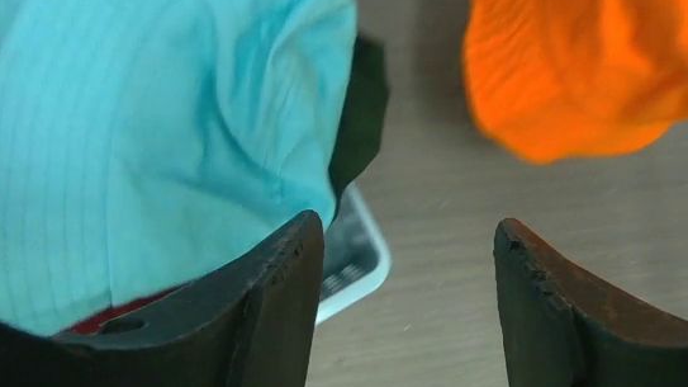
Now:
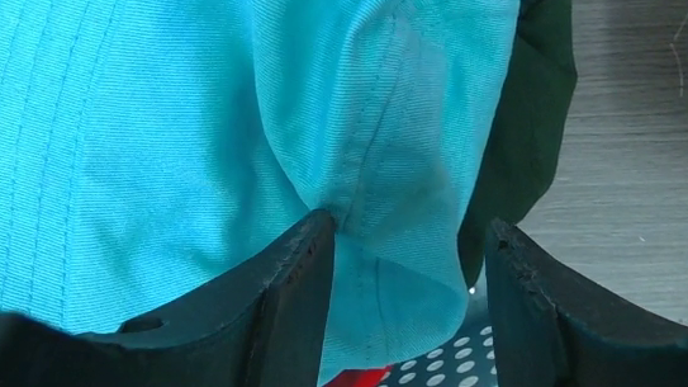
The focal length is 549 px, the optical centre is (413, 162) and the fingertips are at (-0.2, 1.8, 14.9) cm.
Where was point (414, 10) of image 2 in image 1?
[299, 45]
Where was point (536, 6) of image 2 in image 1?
[363, 52]
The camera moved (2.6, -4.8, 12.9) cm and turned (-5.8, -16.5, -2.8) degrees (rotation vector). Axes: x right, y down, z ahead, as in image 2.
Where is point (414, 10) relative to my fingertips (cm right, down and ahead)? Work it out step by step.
Same point in image 1: (299, 45)
Lens distortion: small
Without the rotation = (299, 45) rotated by (5.8, 16.5, 2.8) degrees = (465, -14)
Disparity in x = 465 - 414 = 51 px
Pixels from centre = 465 - 413 = 52 px
Depth = (focal length * move right - pixels from centre * move ahead) / disparity = (549 * 2.6 - 52 * 12.9) / 51 = (1427.4 - 670.8) / 51 = 756.6 / 51 = 14.8 cm
Right of the camera = (x - centre x) * depth / focal length = (414 - 413) * 14.8 / 549 = 0.0 cm
Down from the camera = (y - centre y) * depth / focal length = (10 - 162) * 14.8 / 549 = -4.1 cm
From the fingertips = (right, down, depth) - fingertips = (0.0, -4.1, 14.8) - (-0.2, 1.8, 14.9) = (0.2, -5.9, -0.1) cm
Would closing now pinch that exact spot? no
